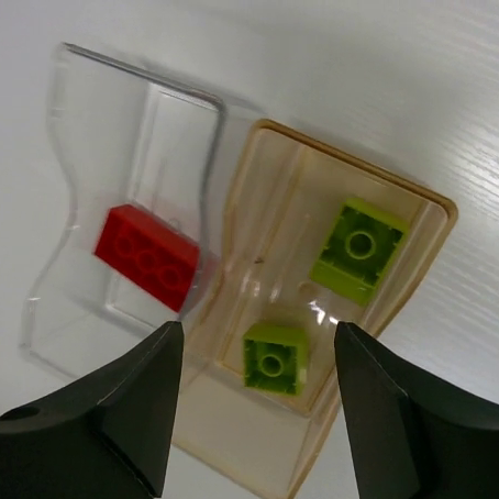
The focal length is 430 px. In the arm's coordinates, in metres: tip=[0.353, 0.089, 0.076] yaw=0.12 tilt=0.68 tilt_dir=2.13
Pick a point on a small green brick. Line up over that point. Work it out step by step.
Small green brick: pixel (274, 348)
Spot straight below the gripper: (307, 277)
Gap right in the picture ≈ -0.016 m
Gap up in the picture ≈ -0.038 m
Picture right, in the arm's axes = (cos(yaw), sin(yaw)) = (cos(0.12), sin(0.12)) = (0.993, 0.120)
Picture up, in the arm's axes = (-sin(yaw), cos(yaw)) = (-0.120, 0.993)
Move = gap right · picture right + gap up · picture up = -0.016 · (0.993, 0.120) + (-0.038) · (-0.120, 0.993) = (-0.011, -0.040) m
Target = tip + move = (0.353, 0.089) + (-0.011, -0.040) = (0.342, 0.049) m
Length of the move = √((-0.011)² + (-0.040)²) = 0.041 m
Lined up to begin with (within 0.02 m)? 0.041 ≥ 0.02, so no
